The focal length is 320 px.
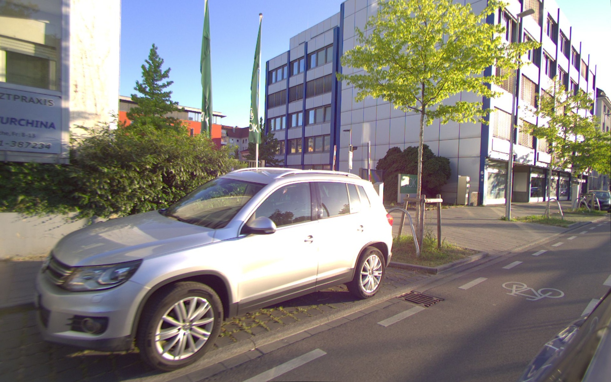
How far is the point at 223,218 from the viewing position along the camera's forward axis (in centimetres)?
305

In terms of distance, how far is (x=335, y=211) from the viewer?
3.93 meters

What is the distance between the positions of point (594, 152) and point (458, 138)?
7752mm

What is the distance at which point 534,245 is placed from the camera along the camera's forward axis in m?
8.48

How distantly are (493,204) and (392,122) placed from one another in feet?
31.7

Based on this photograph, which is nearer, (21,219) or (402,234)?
(21,219)

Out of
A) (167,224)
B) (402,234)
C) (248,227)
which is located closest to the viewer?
(167,224)

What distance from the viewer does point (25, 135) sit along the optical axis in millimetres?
5238

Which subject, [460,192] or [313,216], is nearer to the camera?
[313,216]

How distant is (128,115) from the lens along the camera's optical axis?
19963 millimetres

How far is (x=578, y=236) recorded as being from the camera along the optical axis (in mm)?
9959

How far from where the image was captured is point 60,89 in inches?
217

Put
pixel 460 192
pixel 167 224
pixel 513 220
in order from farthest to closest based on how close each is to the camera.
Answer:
pixel 460 192 > pixel 513 220 > pixel 167 224

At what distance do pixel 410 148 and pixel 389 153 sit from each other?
85.9 inches

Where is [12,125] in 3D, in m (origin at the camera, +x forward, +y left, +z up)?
(5.11, 4.68, 0.96)

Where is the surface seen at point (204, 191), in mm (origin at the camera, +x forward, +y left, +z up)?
(4124, 1268, -47)

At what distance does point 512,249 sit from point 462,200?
12.7 metres

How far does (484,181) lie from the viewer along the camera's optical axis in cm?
2041

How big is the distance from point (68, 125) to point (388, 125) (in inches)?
935

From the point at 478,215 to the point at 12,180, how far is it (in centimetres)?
1545

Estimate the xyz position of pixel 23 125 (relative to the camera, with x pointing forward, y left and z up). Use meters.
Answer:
(5.20, 4.58, 0.98)

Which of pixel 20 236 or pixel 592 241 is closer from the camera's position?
pixel 20 236

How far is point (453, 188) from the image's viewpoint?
22.0 meters
